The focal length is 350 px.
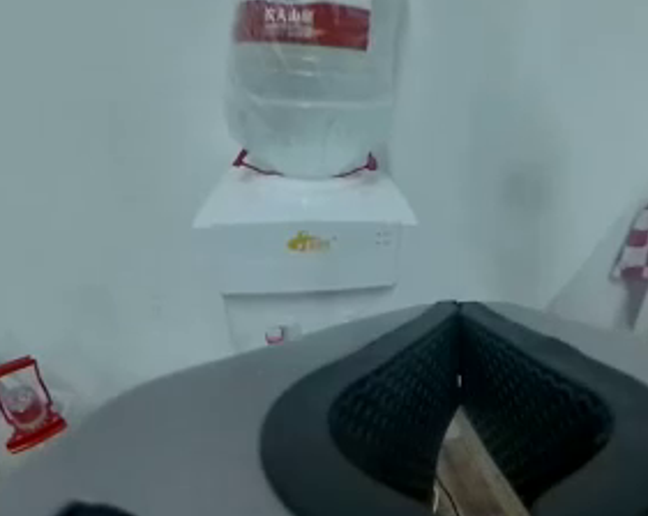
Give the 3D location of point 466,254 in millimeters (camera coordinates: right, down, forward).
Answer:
(319, 4, 767)

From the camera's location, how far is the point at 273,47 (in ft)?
1.238

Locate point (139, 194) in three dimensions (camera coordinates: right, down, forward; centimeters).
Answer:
(-34.0, -9.6, 65.1)

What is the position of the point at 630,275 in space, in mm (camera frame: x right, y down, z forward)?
(957, 133, 875)

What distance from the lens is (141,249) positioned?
71.1cm

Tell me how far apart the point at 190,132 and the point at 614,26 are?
92.9cm

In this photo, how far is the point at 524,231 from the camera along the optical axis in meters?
0.750

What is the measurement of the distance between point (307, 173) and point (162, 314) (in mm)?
503

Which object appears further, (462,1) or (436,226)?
(436,226)

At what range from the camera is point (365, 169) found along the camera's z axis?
1.701ft

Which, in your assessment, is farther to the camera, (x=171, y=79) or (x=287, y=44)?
(x=171, y=79)

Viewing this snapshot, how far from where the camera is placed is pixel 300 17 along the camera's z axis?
13.80 inches

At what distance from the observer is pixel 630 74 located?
0.532 meters

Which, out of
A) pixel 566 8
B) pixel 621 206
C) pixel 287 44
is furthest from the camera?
pixel 621 206

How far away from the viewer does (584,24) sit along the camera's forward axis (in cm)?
47.6

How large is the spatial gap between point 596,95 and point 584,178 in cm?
21.8

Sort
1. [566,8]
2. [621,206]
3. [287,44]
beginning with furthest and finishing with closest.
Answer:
[621,206] > [566,8] > [287,44]

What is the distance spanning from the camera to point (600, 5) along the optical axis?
1.471 ft

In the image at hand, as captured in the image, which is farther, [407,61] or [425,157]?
[425,157]

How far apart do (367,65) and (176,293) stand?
59.4cm

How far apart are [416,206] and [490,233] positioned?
20.5cm

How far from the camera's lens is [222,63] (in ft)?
1.743

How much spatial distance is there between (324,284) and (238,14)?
36.3 centimetres
